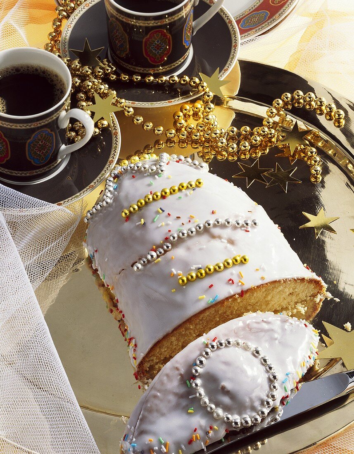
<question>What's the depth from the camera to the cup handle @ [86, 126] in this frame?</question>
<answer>61.6 cm</answer>
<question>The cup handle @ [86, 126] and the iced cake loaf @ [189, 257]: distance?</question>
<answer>15.0 cm</answer>
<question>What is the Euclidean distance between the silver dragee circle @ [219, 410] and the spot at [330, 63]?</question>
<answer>39.8 cm</answer>
